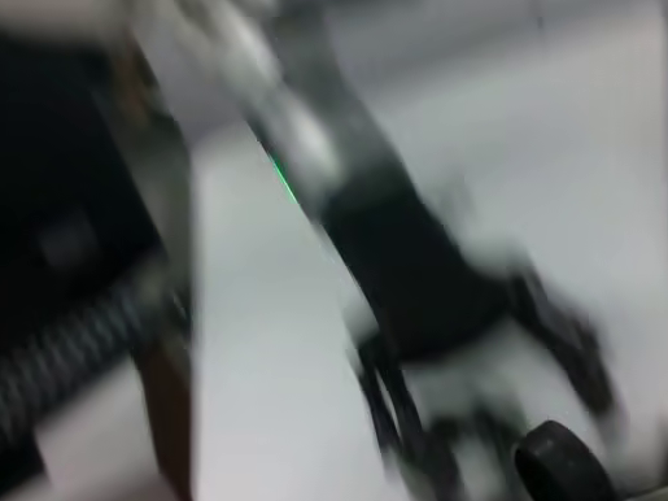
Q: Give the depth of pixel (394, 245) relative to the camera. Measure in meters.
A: Close to 0.345 m.
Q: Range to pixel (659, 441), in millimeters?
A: Pixel (659, 441) sits about 421 mm away.
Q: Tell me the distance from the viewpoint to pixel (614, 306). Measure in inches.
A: I'd say 19.2 in.
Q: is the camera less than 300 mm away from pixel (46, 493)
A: no
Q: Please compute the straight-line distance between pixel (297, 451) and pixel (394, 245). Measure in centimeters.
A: It's about 19.0 cm.
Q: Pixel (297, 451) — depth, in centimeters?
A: It's 48.0 cm away.
